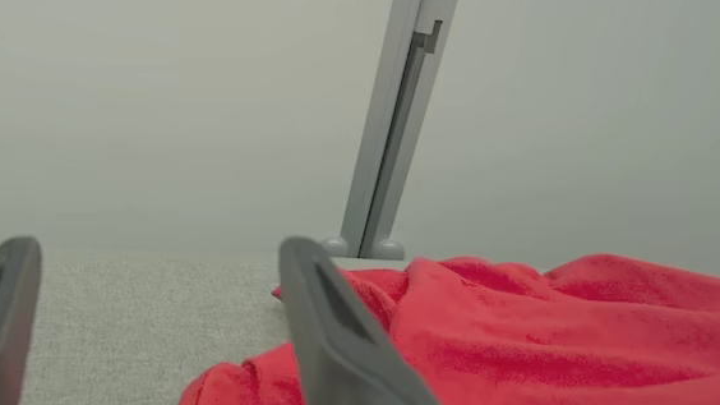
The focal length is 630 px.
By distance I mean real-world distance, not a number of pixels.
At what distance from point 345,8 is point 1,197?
0.432 meters

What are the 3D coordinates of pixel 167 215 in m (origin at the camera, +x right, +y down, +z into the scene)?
(-0.220, 0.016, 0.708)

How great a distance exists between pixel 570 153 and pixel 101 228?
0.556m

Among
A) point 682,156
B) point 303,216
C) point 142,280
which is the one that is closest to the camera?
point 142,280

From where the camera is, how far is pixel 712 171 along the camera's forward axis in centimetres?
88.8

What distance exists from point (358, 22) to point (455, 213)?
26.8cm

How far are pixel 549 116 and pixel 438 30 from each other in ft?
0.566

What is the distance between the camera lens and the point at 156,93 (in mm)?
647

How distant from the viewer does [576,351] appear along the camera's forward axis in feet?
1.061

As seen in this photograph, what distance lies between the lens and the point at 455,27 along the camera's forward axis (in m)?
0.722

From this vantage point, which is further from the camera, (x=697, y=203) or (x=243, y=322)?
(x=697, y=203)

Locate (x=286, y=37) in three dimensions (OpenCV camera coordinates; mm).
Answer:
(-76, -173, 667)

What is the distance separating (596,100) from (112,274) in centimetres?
61.3

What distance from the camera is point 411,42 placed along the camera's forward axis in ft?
2.378

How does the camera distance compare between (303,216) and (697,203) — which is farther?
(697,203)

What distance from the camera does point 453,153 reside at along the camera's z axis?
2.574 ft

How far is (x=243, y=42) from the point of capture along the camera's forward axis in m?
0.655

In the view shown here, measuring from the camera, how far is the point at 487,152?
0.794 metres

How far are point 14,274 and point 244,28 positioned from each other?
605 mm

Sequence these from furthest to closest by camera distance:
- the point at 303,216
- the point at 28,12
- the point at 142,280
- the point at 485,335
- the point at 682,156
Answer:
the point at 682,156 > the point at 303,216 > the point at 28,12 > the point at 142,280 > the point at 485,335

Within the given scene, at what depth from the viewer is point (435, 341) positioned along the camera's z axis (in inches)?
12.67

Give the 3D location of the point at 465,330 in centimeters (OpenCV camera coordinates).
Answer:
(5.0, 6.4, 33.6)

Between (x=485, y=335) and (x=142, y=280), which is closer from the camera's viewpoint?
(x=485, y=335)
